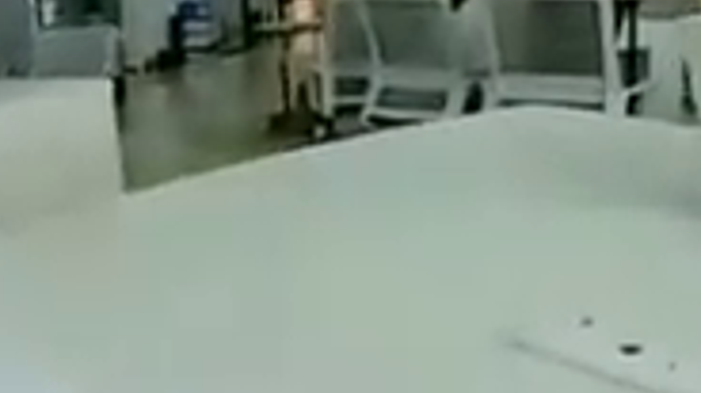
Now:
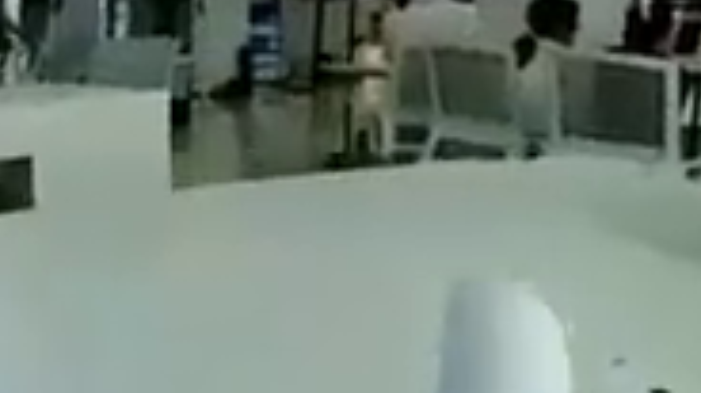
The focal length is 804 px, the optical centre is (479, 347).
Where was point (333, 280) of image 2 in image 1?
[310, 269]
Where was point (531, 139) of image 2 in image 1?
[471, 79]
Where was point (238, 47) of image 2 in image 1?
[167, 17]
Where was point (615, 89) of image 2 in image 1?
[550, 23]
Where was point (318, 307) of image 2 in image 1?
[301, 299]
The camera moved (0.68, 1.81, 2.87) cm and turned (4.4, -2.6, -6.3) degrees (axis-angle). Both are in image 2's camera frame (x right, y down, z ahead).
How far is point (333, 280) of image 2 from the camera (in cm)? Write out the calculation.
Same point in image 1: (310, 269)
Lens distortion: small
Corrected for the turn = (310, 269) rotated by (-4.4, 2.6, 6.3) degrees = (355, 315)
Parallax in y = 315 - 280 = 35 px
Pixels from centre = 315 - 347 = -32 px
Depth = (focal length * move down - pixels from centre * move ahead) / parallax = (804 * 1.81 - (-32) * 2.87) / 35 = (1455.24 - (-91.84)) / 35 = 1547.08 / 35 = 44.2 cm
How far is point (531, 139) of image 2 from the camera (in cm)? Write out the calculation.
Same point in image 1: (471, 79)
Lens distortion: too large to triangulate
Depth by eye: about 286.4 cm
